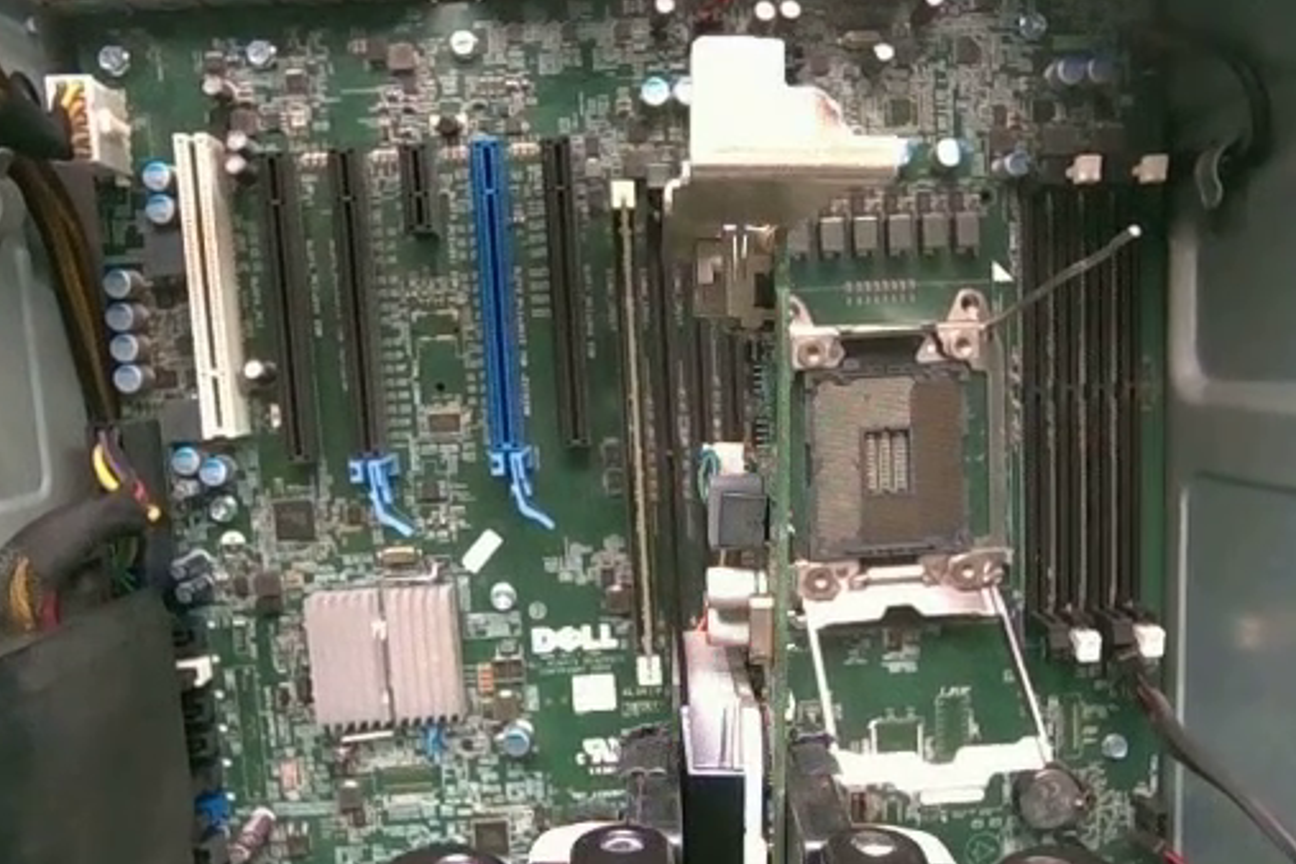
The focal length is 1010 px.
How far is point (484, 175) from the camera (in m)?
0.290
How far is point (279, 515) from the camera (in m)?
0.304
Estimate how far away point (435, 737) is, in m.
0.313
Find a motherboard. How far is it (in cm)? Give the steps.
Position in the image: (486, 463)
Opposite edges: (169, 461), (1159, 389)
Size in pixels = sqrt((1159 - 169)^2 + (461 - 389)^2) = 993 px
Physical size: about 30.4 cm
Distance = focal length * physical size / size in pixels = 1010 * 30.4 / 993 = 30.9 cm
